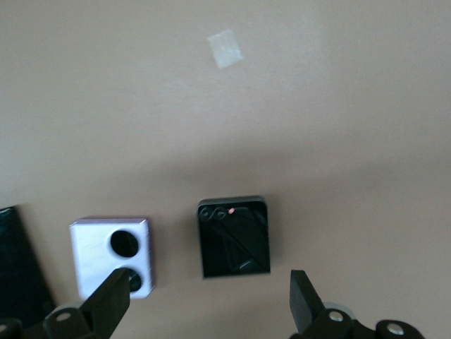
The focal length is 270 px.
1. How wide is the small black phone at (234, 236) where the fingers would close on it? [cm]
6.8
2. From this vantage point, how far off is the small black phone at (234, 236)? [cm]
26.9
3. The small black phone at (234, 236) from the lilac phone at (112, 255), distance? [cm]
12.7
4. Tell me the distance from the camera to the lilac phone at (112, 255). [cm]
27.8
